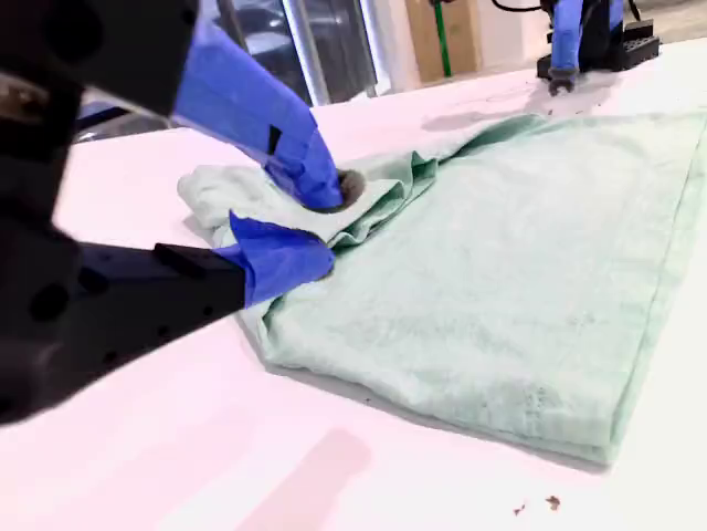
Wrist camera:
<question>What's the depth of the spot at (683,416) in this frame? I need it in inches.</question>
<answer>4.9in</answer>
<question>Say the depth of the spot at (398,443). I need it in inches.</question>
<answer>5.3in</answer>
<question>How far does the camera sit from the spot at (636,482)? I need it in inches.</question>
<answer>4.3in</answer>
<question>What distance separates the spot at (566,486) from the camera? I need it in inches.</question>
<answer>4.4in</answer>
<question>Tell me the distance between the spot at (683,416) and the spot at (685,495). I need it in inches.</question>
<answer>0.9in</answer>
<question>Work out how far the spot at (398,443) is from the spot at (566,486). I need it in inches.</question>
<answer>1.7in</answer>
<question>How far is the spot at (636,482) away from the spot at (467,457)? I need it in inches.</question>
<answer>1.5in</answer>
